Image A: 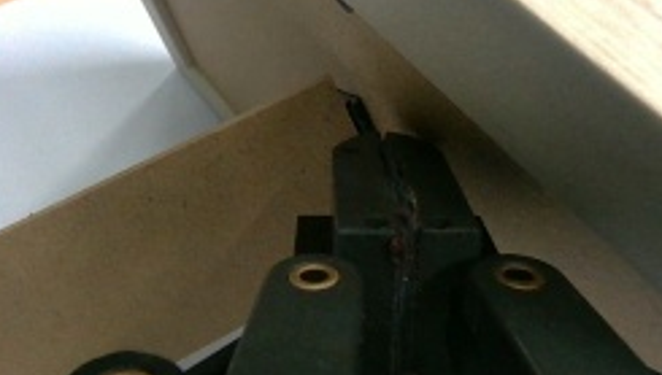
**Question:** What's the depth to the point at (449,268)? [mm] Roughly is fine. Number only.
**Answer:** 82

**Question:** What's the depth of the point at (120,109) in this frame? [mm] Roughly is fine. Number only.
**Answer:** 272

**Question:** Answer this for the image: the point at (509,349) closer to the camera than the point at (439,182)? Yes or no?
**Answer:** yes

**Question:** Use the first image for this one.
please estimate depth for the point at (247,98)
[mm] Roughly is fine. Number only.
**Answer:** 238

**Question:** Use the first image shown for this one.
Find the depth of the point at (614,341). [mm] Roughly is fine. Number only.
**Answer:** 63

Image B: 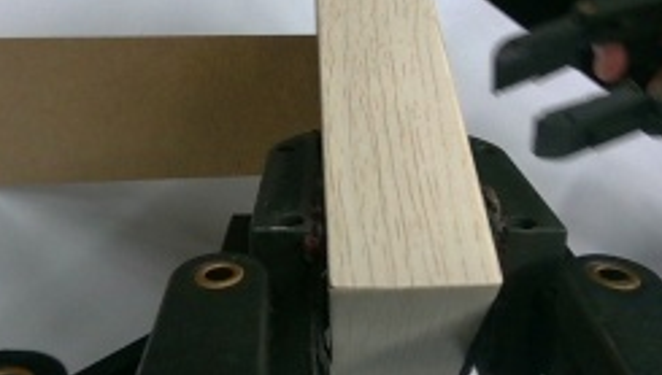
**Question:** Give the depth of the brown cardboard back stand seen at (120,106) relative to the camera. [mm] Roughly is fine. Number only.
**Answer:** 237

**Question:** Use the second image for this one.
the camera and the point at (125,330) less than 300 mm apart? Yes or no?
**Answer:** yes

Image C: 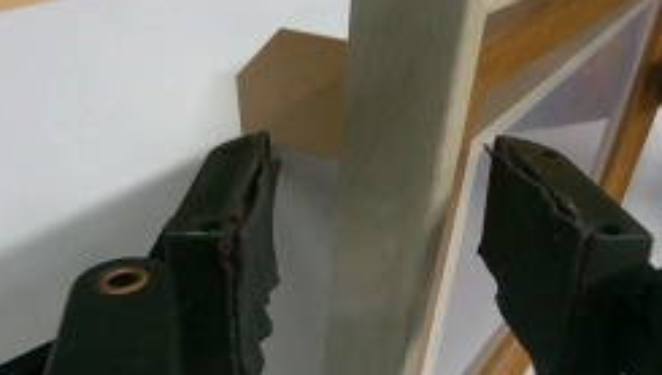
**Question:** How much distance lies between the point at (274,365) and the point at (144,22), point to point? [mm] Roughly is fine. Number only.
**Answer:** 209

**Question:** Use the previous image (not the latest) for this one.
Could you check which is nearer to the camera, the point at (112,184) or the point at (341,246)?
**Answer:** point at (341,246)

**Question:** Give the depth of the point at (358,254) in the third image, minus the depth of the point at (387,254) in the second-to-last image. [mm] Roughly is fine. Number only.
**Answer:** 36

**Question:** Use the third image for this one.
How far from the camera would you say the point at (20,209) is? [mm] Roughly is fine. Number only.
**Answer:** 235

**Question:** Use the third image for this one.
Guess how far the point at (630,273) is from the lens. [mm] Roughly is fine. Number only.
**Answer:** 74

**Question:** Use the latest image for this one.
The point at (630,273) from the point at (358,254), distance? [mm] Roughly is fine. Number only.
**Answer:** 45

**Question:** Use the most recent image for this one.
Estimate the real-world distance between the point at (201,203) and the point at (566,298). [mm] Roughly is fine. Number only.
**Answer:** 51

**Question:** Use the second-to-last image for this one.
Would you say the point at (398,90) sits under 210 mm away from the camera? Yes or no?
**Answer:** yes

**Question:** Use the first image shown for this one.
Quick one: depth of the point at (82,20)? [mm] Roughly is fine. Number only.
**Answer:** 302

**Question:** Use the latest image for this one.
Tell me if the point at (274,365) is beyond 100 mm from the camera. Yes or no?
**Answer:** yes

